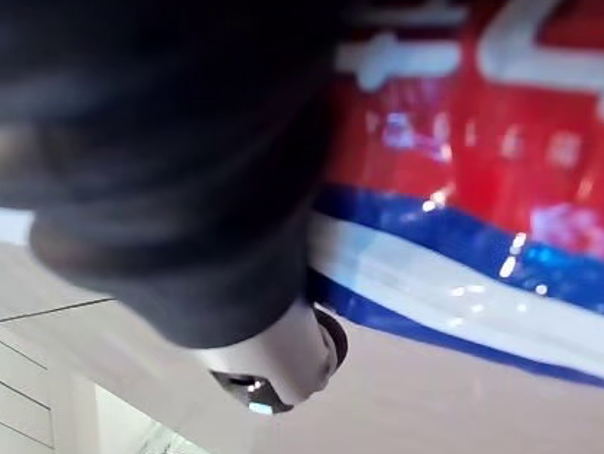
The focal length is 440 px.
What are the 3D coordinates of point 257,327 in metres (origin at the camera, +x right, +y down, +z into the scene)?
(-0.009, 0.019, 0.082)

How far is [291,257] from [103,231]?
0.030m

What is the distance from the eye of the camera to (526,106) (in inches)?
2.16

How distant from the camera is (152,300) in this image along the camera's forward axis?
7.3 centimetres

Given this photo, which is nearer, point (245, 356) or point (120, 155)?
point (120, 155)

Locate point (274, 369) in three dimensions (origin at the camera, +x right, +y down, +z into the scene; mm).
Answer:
(-6, 31, 94)

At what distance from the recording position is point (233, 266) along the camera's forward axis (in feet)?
0.228

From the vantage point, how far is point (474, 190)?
0.209 feet

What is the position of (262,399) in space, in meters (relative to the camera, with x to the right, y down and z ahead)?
(-0.009, 0.041, 0.102)

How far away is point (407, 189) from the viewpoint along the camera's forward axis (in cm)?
7.0

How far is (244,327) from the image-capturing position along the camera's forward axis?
0.264ft

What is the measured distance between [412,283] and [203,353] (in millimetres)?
43

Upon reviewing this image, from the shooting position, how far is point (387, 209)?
73mm

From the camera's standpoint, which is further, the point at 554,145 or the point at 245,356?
the point at 245,356

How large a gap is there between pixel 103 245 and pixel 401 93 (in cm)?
4.8

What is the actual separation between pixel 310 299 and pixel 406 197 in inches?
1.34

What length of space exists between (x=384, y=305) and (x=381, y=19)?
0.164 feet

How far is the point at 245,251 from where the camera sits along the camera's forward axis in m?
0.069

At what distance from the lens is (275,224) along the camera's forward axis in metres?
0.071
